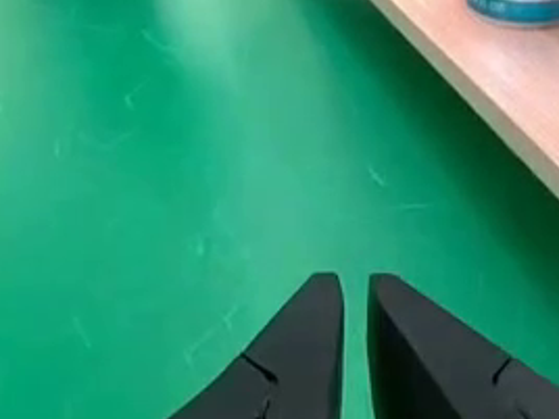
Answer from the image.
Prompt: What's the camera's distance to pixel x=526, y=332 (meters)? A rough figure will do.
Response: 0.22 meters.

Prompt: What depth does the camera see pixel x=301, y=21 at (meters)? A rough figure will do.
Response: 0.39 meters.

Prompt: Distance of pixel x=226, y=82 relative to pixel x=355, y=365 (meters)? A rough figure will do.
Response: 0.19 meters or so.

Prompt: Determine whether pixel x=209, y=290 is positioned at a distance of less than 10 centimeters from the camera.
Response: no

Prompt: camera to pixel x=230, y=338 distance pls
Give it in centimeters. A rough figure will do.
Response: Estimated at 23 centimeters.

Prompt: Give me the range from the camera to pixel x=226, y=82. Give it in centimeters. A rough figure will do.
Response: 35 centimeters, roughly.

